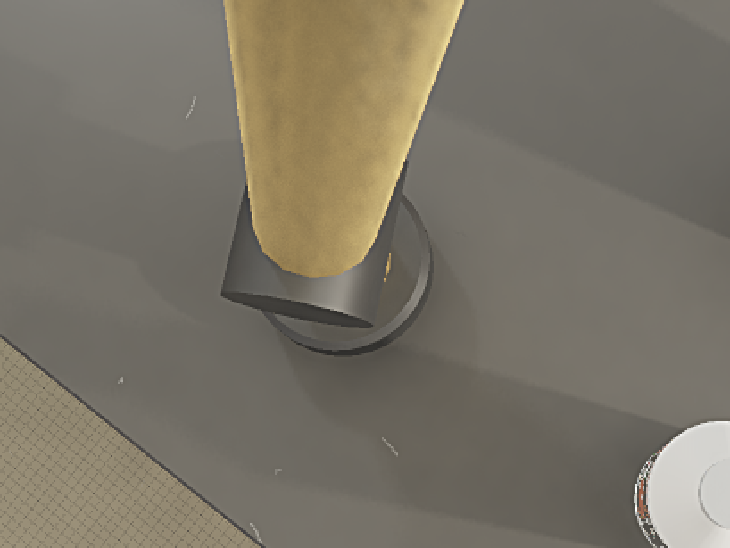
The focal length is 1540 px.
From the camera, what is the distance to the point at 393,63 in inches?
13.21

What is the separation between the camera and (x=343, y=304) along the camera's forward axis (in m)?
0.686

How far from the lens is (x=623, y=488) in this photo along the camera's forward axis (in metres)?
0.794

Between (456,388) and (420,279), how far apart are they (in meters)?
0.065

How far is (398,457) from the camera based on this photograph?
0.810 meters

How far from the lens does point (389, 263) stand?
2.594ft

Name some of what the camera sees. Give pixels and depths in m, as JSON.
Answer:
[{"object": "bottle", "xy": [718, 497], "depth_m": 0.633}]

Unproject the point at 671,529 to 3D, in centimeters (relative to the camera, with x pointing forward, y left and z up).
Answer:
(67.3, -13.5, -11.3)

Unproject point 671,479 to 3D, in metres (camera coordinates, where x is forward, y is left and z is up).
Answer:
(0.672, -0.135, -0.091)

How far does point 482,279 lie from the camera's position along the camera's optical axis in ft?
2.693

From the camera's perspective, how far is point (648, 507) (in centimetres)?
69.2

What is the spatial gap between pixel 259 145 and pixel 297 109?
3.05 inches

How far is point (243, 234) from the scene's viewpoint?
69.9 cm
